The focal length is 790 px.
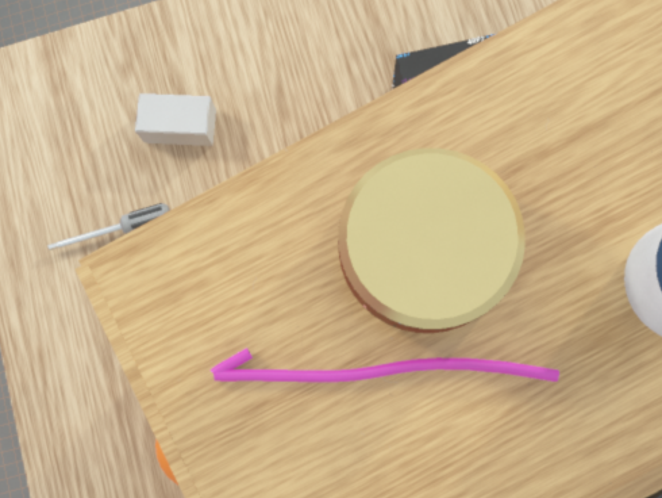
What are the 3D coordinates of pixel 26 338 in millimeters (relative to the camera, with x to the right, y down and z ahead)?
(-290, 85, 732)

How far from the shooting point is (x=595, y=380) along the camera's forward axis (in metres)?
0.388

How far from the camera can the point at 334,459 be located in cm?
38.3

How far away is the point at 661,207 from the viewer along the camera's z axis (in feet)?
1.319

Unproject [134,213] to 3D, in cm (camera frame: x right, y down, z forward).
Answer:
(-18.5, -3.4, 73.4)

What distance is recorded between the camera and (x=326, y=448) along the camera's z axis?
1.261 feet

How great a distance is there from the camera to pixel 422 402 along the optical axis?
387 mm

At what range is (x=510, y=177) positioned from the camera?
40.7 centimetres

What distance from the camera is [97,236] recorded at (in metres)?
0.737

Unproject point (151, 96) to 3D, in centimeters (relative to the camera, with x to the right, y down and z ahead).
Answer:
(-16.8, -14.2, 73.4)

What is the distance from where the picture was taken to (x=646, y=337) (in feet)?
1.282

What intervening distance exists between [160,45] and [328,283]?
0.473 metres

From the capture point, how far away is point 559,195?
1.327 ft
